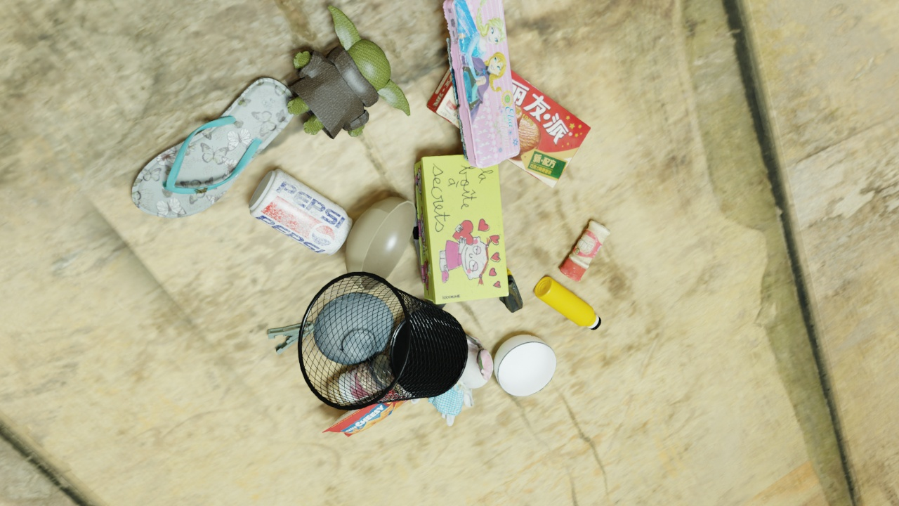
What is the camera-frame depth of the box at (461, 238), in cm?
98.9
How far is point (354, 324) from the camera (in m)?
1.032
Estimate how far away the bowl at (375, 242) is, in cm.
97.6
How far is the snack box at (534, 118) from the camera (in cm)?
98.9
